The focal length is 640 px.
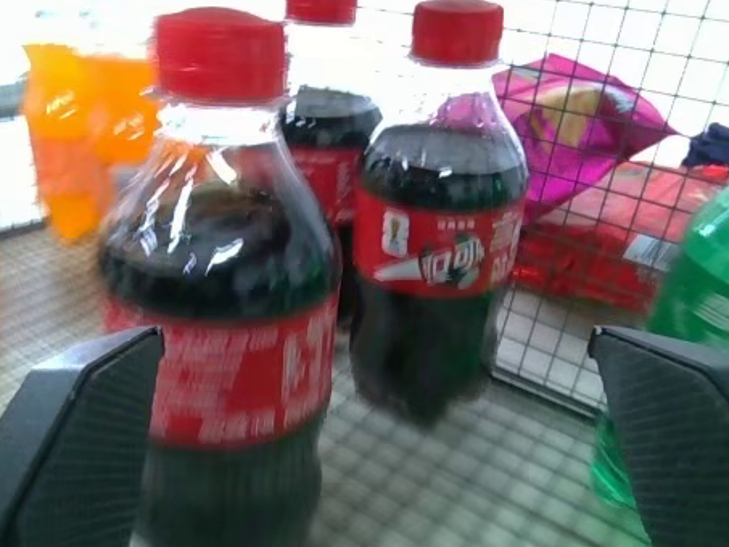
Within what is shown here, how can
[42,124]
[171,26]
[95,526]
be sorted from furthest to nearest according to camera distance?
[42,124], [171,26], [95,526]

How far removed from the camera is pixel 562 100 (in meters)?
0.41

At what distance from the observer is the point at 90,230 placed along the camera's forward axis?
374mm

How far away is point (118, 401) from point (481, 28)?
0.20m

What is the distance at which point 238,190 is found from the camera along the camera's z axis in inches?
6.44

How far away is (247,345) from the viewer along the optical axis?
0.532 ft

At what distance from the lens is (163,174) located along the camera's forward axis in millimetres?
165

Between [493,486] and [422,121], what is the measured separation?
0.481 ft

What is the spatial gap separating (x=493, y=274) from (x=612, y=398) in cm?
15.0

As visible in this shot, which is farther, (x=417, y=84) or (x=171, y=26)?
(x=417, y=84)

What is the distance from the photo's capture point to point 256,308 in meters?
0.16

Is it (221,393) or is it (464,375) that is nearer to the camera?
(221,393)

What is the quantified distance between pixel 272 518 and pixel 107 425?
0.432ft

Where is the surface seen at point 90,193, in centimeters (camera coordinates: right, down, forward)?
(-15.5, -4.5, 35.1)

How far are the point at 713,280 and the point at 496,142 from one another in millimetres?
88

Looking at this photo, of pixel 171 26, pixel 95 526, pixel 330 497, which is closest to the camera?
pixel 95 526

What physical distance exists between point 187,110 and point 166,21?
2.1 cm

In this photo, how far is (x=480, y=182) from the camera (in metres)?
0.23

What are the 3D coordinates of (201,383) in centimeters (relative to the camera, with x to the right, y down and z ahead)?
(-4.3, 2.9, 16.3)

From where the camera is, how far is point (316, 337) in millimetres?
179

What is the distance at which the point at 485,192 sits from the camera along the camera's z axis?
234mm

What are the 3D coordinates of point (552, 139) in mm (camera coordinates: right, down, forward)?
(114, -81, 403)
